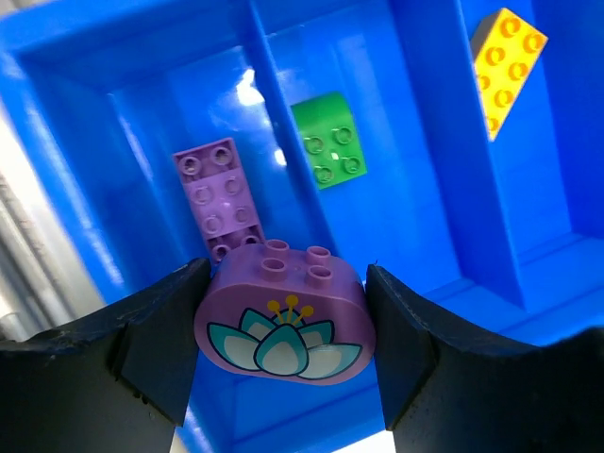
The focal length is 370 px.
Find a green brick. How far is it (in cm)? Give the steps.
Location: (324, 117)
Opposite edges: (317, 97), (344, 182)
Size in pixels = √((344 − 317)² + (182 − 97)²) = 89 px
Real size ≈ 4.7 cm
Depth = focal length × real size / size in pixels = 370 × 4.7 / 89 = 19.5 cm
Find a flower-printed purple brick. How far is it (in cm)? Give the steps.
Location: (281, 313)
Opposite edges: (204, 299), (370, 323)
Size in pixels = √((370 − 204)² + (323 − 299)²) = 168 px
Real size ≈ 5.4 cm
Depth = focal length × real size / size in pixels = 370 × 5.4 / 168 = 11.9 cm
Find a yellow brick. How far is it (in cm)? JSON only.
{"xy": [506, 42], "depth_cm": 19.4}
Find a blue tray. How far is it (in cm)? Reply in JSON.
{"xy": [114, 85], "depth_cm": 18.0}
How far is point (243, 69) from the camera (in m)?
0.196
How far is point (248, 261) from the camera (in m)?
0.129
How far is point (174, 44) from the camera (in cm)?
15.7
